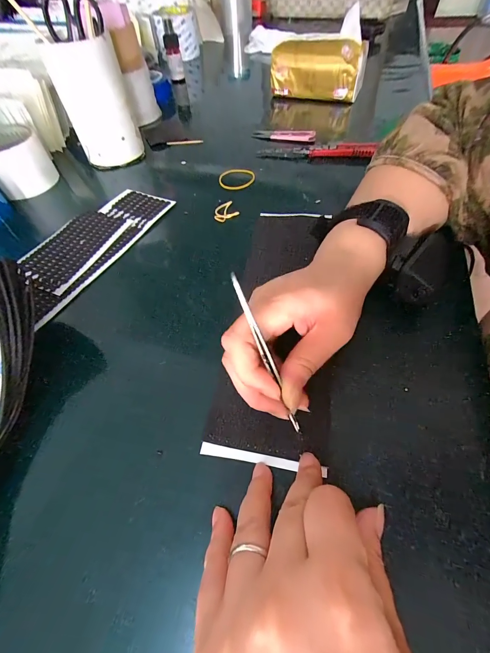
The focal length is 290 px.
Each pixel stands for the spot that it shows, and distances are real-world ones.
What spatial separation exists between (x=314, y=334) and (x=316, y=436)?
0.13 metres

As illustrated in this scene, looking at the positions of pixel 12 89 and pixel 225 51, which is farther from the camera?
pixel 225 51

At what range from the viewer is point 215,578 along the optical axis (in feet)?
0.42

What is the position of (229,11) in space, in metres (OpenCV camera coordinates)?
(-0.039, -0.781, 0.713)

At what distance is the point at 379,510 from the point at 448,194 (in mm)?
260

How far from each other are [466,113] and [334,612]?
34.9cm

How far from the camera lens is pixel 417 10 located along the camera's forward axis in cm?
78.3

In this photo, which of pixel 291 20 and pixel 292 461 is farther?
pixel 291 20

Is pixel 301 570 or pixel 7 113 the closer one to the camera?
pixel 301 570

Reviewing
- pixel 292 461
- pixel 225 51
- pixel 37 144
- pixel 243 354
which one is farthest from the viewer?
pixel 225 51

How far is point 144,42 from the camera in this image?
2.059 feet

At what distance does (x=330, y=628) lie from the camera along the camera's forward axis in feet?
0.28

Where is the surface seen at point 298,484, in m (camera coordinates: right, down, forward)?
(0.029, 0.086, 0.156)

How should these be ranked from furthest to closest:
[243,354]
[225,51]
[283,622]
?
[225,51] > [243,354] > [283,622]

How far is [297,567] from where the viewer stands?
0.10m

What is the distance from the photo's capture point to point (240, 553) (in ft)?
0.41

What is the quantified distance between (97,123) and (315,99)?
37.6cm

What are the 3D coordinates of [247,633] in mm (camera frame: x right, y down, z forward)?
(1, 97, 91)

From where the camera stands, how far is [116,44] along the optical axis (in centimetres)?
41.9

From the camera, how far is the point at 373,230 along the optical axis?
0.740 feet

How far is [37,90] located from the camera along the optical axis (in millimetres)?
405

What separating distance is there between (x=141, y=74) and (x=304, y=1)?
0.63 meters

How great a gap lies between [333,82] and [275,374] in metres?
0.56
